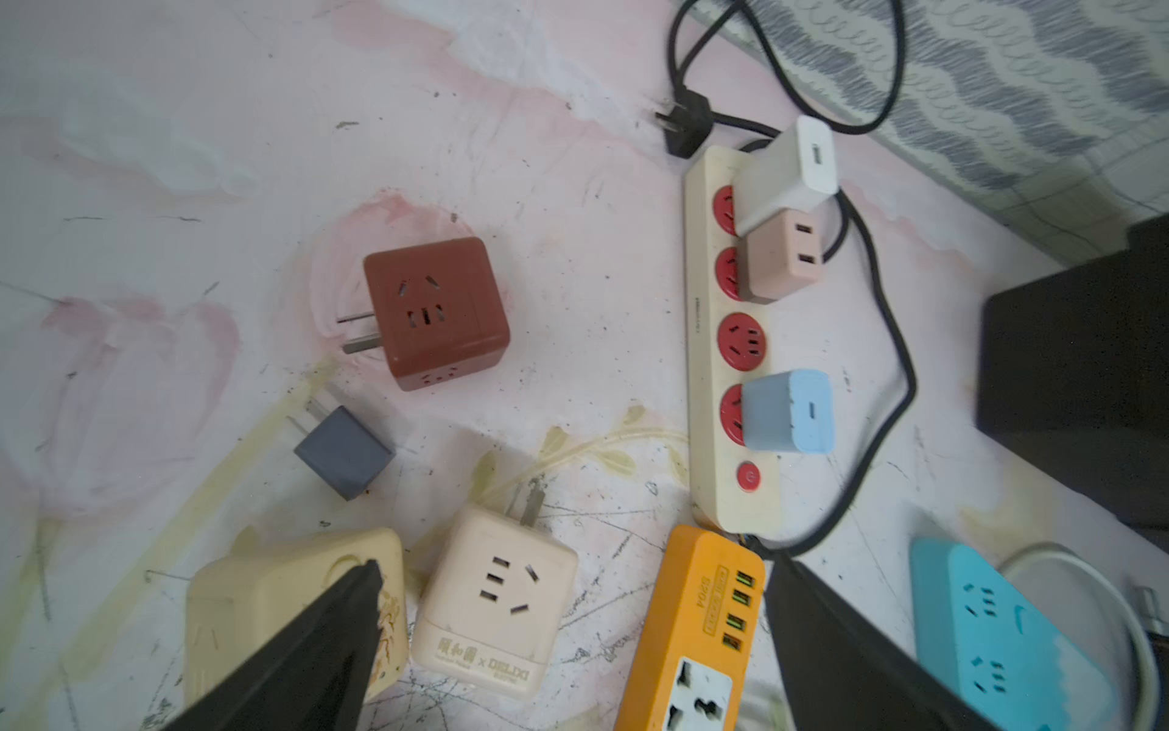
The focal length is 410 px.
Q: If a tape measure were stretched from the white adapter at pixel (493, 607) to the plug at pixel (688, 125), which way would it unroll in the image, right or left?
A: right
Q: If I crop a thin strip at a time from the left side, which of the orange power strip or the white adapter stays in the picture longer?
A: the orange power strip
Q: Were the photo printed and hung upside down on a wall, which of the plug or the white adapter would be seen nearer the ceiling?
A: the white adapter
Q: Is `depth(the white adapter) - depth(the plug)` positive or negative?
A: negative
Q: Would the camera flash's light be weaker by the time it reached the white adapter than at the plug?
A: no
